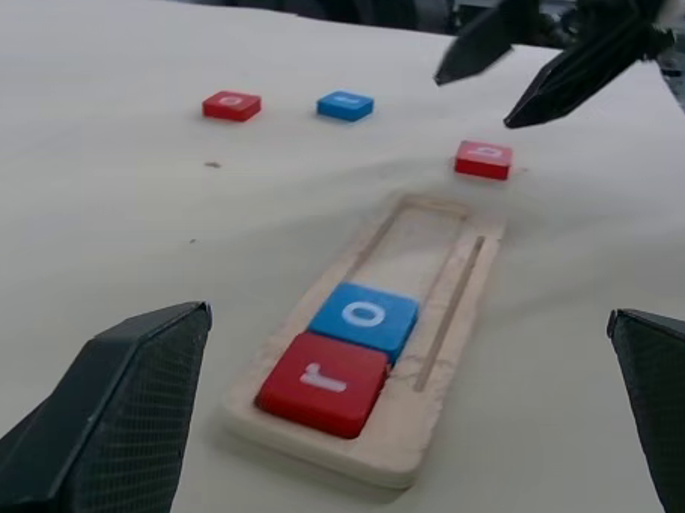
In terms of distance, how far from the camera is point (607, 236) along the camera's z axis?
305mm

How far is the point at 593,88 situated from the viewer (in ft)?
0.981

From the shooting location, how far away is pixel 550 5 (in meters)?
0.329

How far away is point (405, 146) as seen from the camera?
0.400 m

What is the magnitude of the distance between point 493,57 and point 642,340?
11.49 inches

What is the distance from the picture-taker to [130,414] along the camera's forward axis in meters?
0.069

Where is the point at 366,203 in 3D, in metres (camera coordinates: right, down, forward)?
(0.014, -0.028, 0.323)

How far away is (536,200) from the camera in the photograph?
0.339m

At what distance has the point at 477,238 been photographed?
0.293 meters

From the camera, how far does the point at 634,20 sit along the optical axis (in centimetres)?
27.8

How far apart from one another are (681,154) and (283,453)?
38.4cm

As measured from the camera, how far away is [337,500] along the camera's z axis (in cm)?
16.1

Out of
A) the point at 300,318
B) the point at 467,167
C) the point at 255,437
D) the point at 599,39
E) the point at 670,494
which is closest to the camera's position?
the point at 670,494

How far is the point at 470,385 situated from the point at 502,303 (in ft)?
0.182

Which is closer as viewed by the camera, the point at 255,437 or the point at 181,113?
the point at 255,437

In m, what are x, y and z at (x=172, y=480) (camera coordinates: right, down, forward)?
(-0.024, 0.032, 0.084)

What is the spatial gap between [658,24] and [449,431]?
22.3cm

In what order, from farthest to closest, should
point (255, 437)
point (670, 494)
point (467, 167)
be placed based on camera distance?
point (467, 167)
point (255, 437)
point (670, 494)

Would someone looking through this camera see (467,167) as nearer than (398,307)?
No

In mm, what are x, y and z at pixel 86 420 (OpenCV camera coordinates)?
(-27, 17, 63)

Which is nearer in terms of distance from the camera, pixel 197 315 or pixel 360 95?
pixel 197 315

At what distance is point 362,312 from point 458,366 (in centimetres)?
4.0

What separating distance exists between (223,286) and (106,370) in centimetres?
17.9
